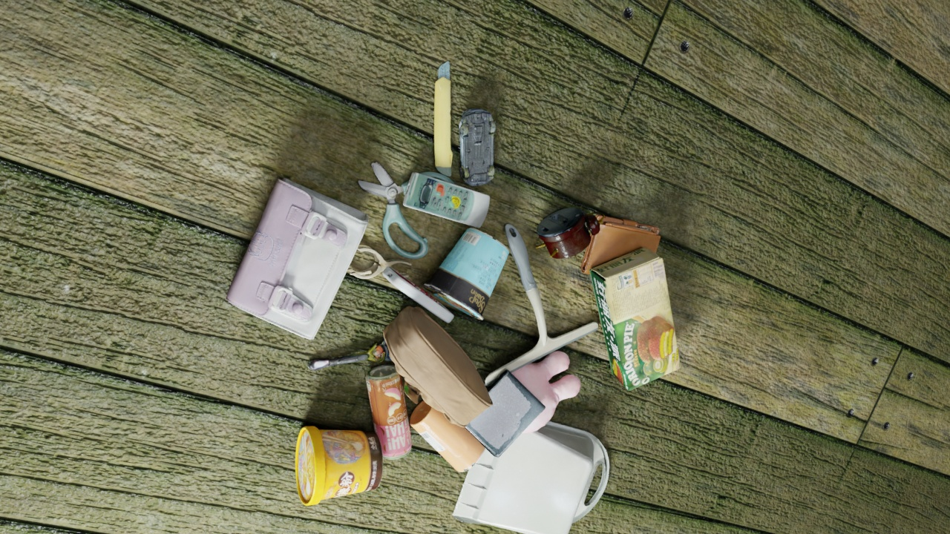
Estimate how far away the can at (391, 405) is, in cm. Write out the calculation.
Opposite edges: (381, 364), (398, 458)
True size across the line of sight ≈ 15.7 cm
Size in the image = √((398 - 381)² + (458 - 364)²) = 96 px
Focal length ≈ 680 px
Depth = focal length · true size / size in the image = 680 · 15.7 / 96 = 111.2 cm
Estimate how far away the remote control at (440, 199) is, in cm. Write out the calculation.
Opposite edges: (405, 187), (487, 212)
True size across the line of sight ≈ 13.6 cm
Size in the image = √((487 - 405)² + (212 - 187)²) = 86 px
Depth = focal length · true size / size in the image = 680 · 13.6 / 86 = 107.5 cm
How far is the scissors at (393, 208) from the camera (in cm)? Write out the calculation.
Opposite edges: (373, 162), (418, 258)
True size across the line of sight ≈ 16.8 cm
Size in the image = √((418 - 373)² + (258 - 162)²) = 106 px
Depth = focal length · true size / size in the image = 680 · 16.8 / 106 = 107.8 cm
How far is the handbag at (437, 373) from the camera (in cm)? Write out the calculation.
Opposite edges: (392, 319), (480, 413)
True size across the line of sight ≈ 20.3 cm
Size in the image = √((480 - 392)² + (413 - 319)²) = 129 px
Depth = focal length · true size / size in the image = 680 · 20.3 / 129 = 107.0 cm
